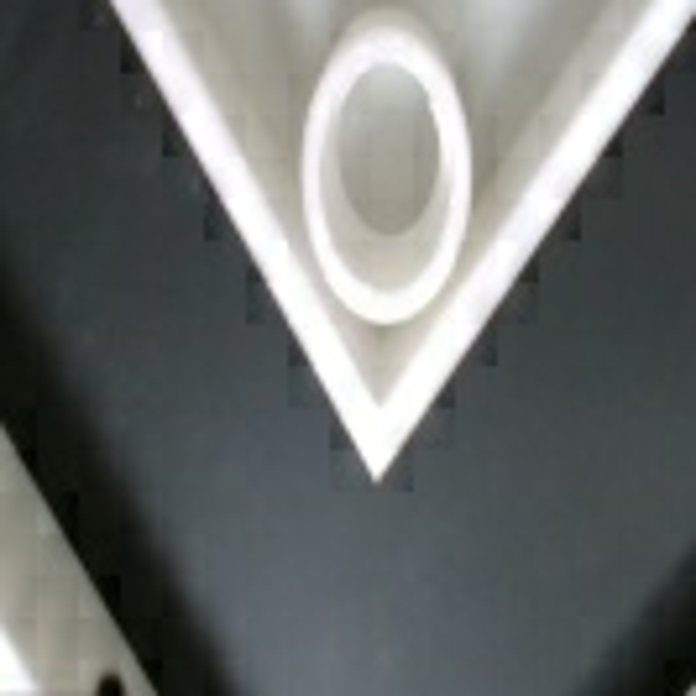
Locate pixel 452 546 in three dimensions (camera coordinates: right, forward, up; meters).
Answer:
(0.026, 0.201, -0.027)

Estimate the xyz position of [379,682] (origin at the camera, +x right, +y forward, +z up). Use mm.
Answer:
(8, 209, -47)

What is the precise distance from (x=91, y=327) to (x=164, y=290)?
0.018 meters

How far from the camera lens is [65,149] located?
0.189m

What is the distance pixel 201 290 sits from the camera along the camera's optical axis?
0.633 ft

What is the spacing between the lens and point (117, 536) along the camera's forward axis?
8.05 inches

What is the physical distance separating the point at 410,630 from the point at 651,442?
0.211 ft

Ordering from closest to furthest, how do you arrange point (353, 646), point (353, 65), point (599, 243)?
1. point (353, 65)
2. point (599, 243)
3. point (353, 646)

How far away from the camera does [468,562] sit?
0.662 ft

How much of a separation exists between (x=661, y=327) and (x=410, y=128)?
0.214 feet

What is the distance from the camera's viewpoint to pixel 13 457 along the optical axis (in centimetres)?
19.9

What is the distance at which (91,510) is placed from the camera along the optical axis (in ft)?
0.668

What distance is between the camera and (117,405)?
19.9 centimetres

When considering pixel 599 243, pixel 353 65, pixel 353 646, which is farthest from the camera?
pixel 353 646

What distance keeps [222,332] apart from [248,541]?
3.0 centimetres

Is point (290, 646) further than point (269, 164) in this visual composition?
Yes

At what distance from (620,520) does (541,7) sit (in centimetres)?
7.3

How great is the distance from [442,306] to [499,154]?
0.030 metres

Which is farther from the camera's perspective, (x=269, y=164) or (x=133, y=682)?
(x=133, y=682)

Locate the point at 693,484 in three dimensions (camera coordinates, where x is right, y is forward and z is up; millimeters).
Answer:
(84, 195, -19)

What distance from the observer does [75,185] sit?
0.190 meters

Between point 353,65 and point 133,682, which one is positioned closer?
point 353,65

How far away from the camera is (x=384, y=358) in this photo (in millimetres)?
168
